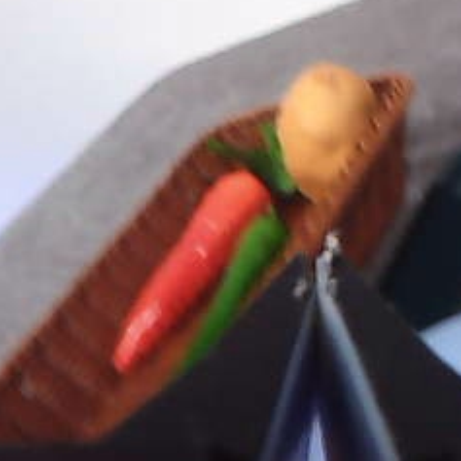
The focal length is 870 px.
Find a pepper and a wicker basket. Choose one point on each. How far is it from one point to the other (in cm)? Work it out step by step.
Pepper: pixel (195, 261), depth ~ 52.9 cm
Wicker basket: pixel (61, 391), depth ~ 49.8 cm
Gap across the image ~ 9.8 cm
Depth gap = 52.9 - 49.8 = 3.1 cm
Straight-line distance = sqrt(gap across the image**2 + depth gap**2) = sqrt(9.8**2 + 3.1**2) = 10.3 cm
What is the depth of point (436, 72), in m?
0.66
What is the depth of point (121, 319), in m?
0.53
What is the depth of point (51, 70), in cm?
117.9
